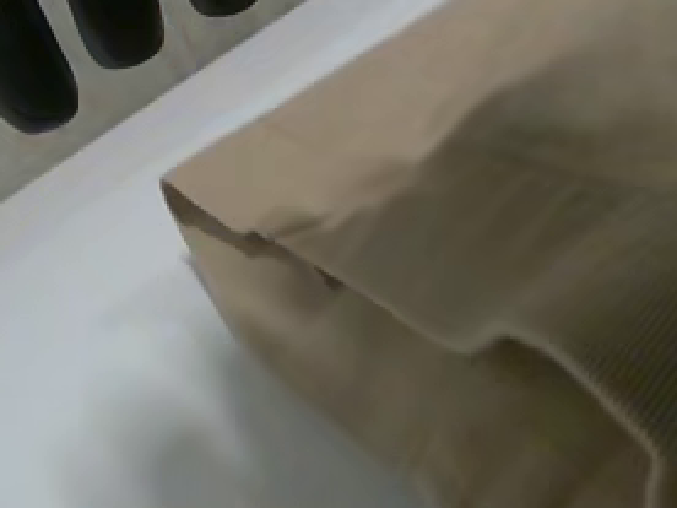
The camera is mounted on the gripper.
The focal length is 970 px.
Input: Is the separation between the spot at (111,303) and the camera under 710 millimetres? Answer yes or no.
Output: yes
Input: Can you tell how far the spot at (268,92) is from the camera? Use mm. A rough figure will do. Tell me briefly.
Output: 470 millimetres from the camera.
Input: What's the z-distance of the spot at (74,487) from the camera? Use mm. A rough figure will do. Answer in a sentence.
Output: It's 212 millimetres away.
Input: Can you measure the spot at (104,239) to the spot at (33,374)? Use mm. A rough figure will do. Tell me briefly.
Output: Looks like 102 millimetres.
